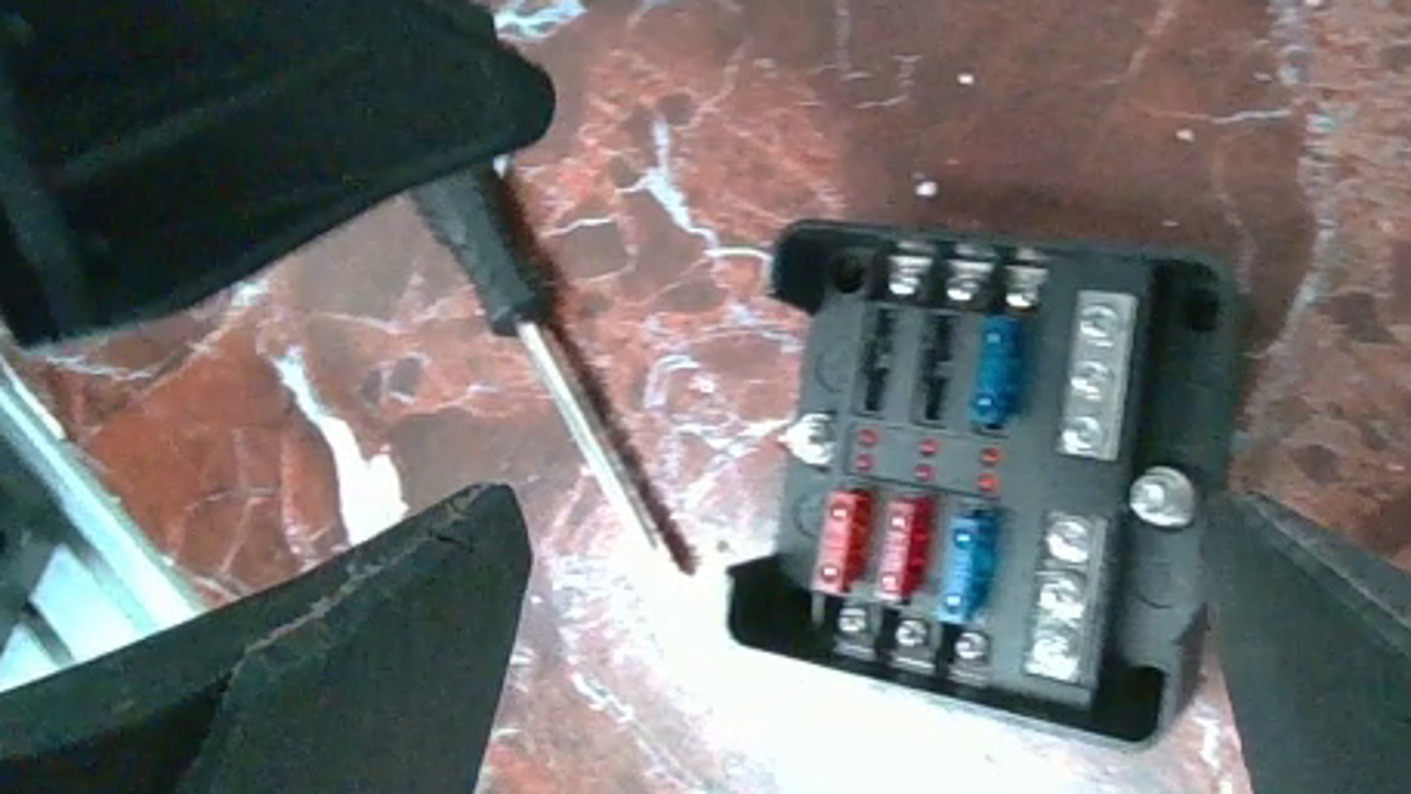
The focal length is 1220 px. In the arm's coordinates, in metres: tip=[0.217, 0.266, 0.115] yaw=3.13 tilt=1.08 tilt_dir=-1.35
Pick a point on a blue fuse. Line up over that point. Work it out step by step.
Blue fuse: at (974, 532)
Going straight down, the gripper lands at: (1013, 524)
Error right in the image ≈ -0.005 m
Error up in the image ≈ -0.002 m
Image right, in the arm's axes = (cos(yaw), sin(yaw)) = (cos(3.13), sin(3.13)) = (-1.000, 0.012)
Image up, in the arm's axes = (-sin(yaw), cos(yaw)) = (-0.012, -1.000)
Move = error right × image right + error up × image up = -0.005 × (-1.000, 0.012) + (-0.002) × (-0.012, -1.000) = (0.005, 0.002) m
Goal = tip + move = (0.217, 0.266) + (0.005, 0.002) = (0.222, 0.268) m
Length of the move = √(0.005² + 0.002²) = 0.005 m
Lined up already (within 0.02 m)? 0.005 < 0.02, so yes
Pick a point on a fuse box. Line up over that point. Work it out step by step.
Fuse box: at (1008, 440)
Going straight down, the gripper lands at: (1013, 524)
Error right in the image ≈ 0.000 m
Error up in the image ≈ 0.015 m
Image right, in the arm's axes = (cos(yaw), sin(yaw)) = (cos(3.13), sin(3.13)) = (-1.000, 0.012)
Image up, in the arm's axes = (-sin(yaw), cos(yaw)) = (-0.012, -1.000)
Move = error right × image right + error up × image up = 0.000 × (-1.000, 0.012) + 0.015 × (-0.012, -1.000) = (0.000, -0.015) m
Goal = tip + move = (0.217, 0.266) + (0.000, -0.015) = (0.217, 0.251) m
Length of the move = √(0.000² + (-0.015)²) = 0.015 m
Lined up already (within 0.02 m)? 0.015 < 0.02, so yes
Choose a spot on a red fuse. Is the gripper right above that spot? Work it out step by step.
Red fuse: at (850, 508)
Going straight down, the gripper lands at: (1013, 524)
Error right in the image ≈ -0.029 m
Error up in the image ≈ 0.004 m
Image right, in the arm's axes = (cos(yaw), sin(yaw)) = (cos(3.13), sin(3.13)) = (-1.000, 0.012)
Image up, in the arm's axes = (-sin(yaw), cos(yaw)) = (-0.012, -1.000)
Move = error right × image right + error up × image up = -0.029 × (-1.000, 0.012) + 0.004 × (-0.012, -1.000) = (0.029, -0.004) m
Goal = tip + move = (0.217, 0.266) + (0.029, -0.004) = (0.246, 0.262) m
Length of the move = √(0.029² + (-0.004)²) = 0.029 m
Lined up (within 0.02 m)? 0.029 ≥ 0.02, so no
